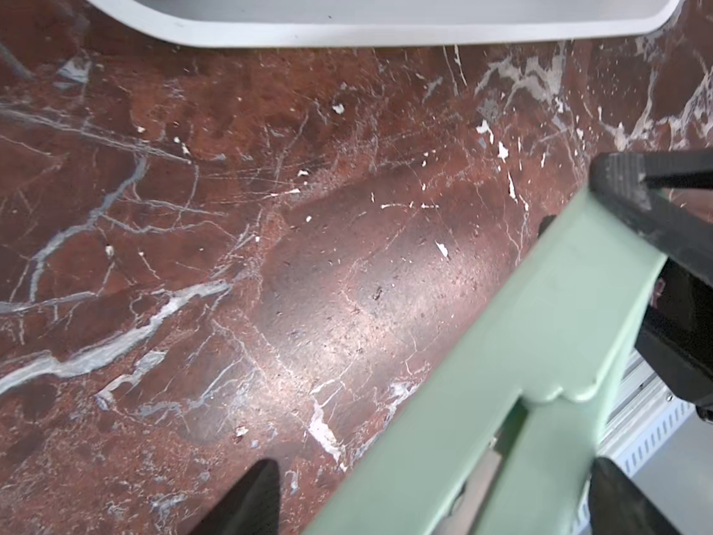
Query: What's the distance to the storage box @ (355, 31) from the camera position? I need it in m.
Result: 0.178 m.
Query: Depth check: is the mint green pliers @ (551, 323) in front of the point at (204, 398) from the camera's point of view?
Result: Yep.
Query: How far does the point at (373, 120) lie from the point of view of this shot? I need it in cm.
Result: 26.4 cm.
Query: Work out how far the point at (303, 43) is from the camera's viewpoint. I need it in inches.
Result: 6.9 in.
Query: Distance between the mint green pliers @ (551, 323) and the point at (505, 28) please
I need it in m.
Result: 0.168 m.
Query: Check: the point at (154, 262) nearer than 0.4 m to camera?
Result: Yep.
